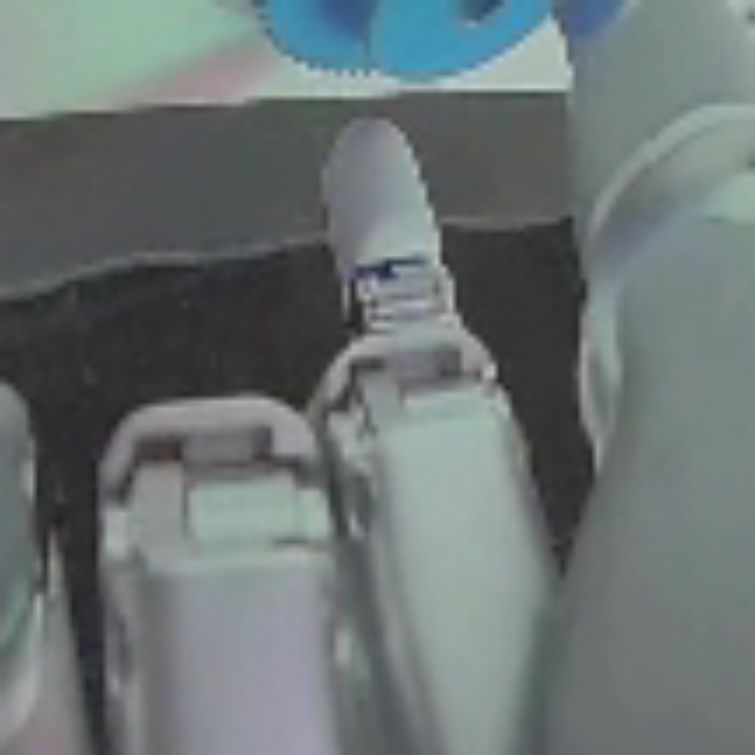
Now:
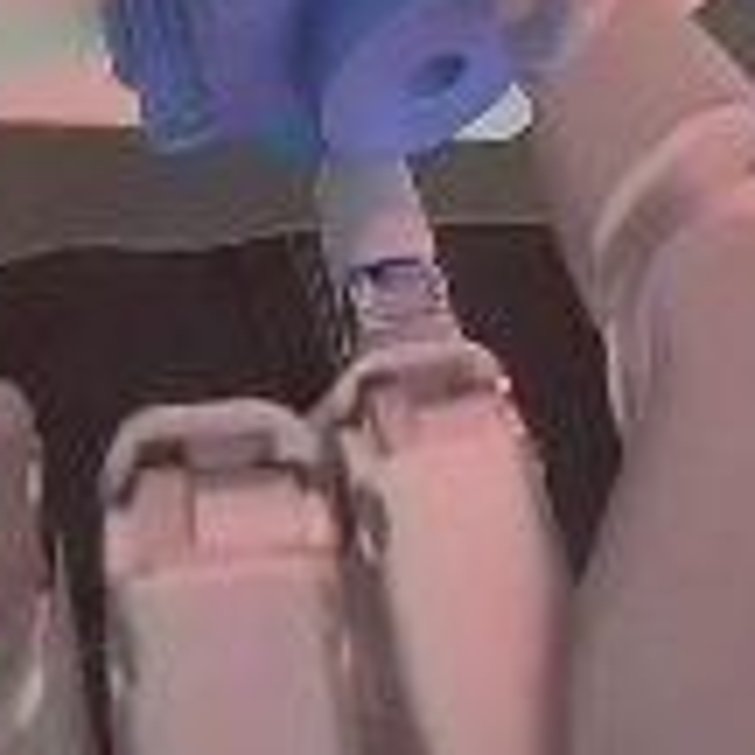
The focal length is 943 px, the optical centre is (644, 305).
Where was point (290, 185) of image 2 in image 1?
out of view
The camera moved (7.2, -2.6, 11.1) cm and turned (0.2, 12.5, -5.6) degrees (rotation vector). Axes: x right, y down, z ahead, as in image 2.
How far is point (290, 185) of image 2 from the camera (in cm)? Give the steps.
Match in image 1: out of view, so can't triangulate
Depth by eye ≈ 25.1 cm
